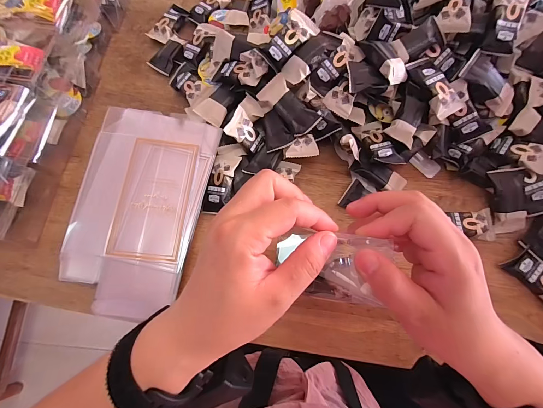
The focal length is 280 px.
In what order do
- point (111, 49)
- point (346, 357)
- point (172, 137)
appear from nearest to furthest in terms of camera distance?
point (346, 357) → point (172, 137) → point (111, 49)

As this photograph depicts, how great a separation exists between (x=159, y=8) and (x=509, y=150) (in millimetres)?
557

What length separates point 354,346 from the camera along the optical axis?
12.26 inches

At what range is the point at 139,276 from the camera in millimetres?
307

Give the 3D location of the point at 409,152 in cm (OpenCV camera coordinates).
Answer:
(16.8, -6.3, 33.4)

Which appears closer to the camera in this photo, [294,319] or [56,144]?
[294,319]

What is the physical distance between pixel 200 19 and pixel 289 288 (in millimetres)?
446

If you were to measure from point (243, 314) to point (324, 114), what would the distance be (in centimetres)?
25.3

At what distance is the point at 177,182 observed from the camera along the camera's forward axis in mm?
330

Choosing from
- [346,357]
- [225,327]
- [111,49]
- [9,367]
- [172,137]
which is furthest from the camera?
[9,367]

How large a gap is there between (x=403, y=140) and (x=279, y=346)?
0.278 metres

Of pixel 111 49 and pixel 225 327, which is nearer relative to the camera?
pixel 225 327

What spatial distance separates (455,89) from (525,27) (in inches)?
3.93

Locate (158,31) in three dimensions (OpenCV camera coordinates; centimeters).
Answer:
(-17.4, -26.6, 42.2)

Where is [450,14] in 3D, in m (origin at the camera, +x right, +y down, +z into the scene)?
(0.209, -0.221, 0.313)

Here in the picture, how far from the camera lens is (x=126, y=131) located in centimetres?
34.5

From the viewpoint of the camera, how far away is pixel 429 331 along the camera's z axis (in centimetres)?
17.2

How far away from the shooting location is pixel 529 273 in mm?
308

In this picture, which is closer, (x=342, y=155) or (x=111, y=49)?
(x=342, y=155)

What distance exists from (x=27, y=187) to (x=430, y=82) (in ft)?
1.641

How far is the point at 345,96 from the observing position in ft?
1.094

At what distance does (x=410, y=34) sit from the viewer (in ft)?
1.038

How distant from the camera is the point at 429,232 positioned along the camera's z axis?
16.4 centimetres
